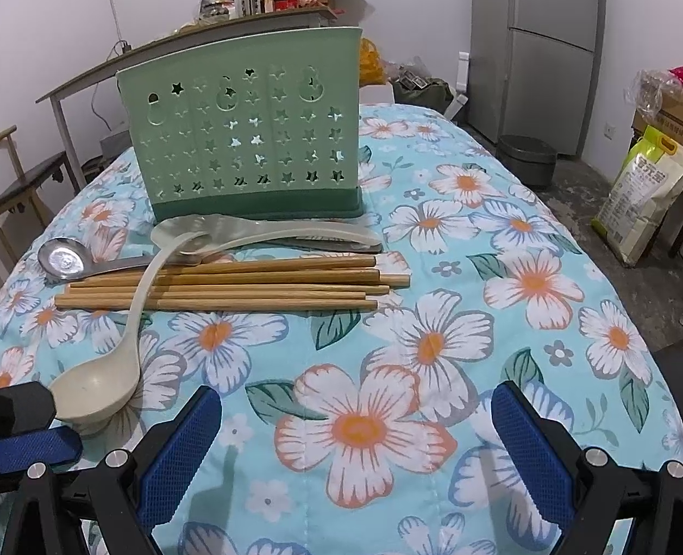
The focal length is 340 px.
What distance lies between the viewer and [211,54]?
0.175 m

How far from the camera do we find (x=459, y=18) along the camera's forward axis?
1.633 meters

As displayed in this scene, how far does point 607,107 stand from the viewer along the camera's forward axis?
1351 mm

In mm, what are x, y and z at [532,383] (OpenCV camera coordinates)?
(93, 51, 137)

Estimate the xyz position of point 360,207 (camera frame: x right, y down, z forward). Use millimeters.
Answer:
(15, -55, 260)

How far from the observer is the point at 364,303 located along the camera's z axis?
0.591ft

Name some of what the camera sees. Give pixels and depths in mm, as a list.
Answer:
- green utensil holder (249, 138): 220 mm

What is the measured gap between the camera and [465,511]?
97 mm

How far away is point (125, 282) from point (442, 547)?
23.9 centimetres

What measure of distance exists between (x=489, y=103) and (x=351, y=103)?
1.961m

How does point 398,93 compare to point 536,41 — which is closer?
point 536,41

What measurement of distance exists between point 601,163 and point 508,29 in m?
1.000

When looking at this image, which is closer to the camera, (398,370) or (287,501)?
(287,501)

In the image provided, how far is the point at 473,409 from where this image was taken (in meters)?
0.132

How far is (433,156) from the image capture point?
31.3cm

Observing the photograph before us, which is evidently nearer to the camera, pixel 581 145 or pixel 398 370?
pixel 398 370

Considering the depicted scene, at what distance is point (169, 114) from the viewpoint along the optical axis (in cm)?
20.3

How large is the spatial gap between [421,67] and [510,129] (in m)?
0.655
